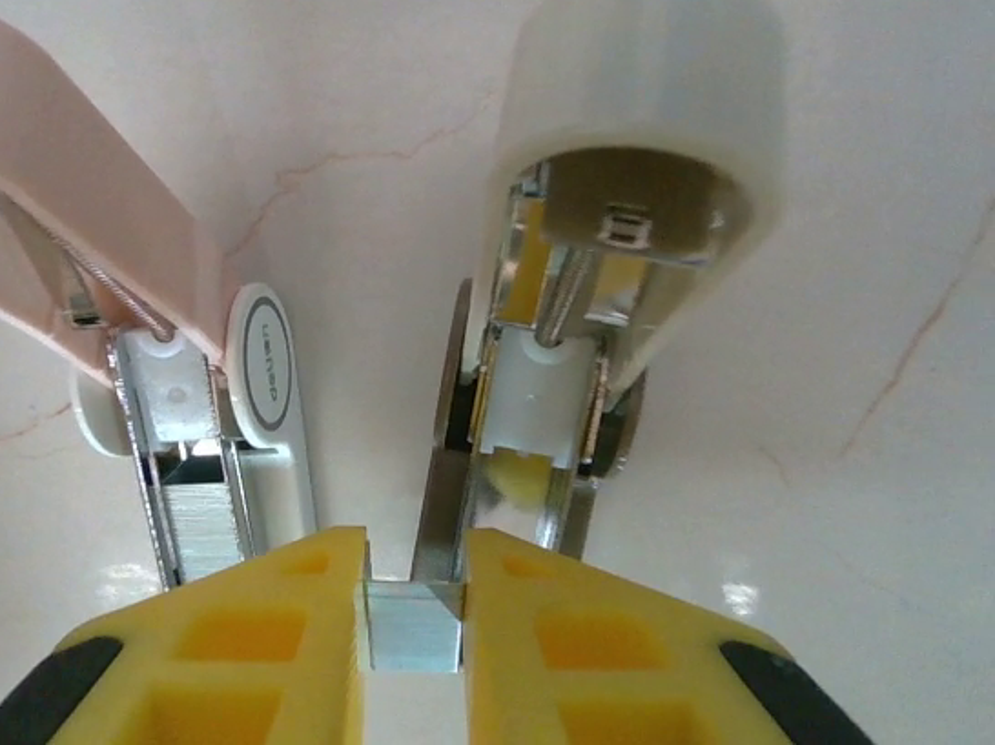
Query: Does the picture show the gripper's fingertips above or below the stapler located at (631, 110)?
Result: In the picture, the gripper's fingertips are below the stapler located at (631, 110).
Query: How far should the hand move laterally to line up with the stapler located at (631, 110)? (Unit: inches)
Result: Best guess: 0.6 inches to the right.
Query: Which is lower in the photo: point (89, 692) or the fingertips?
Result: Point (89, 692) is lower in the photo.
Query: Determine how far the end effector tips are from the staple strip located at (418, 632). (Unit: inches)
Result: About 0.4 inches from the staple strip located at (418, 632).
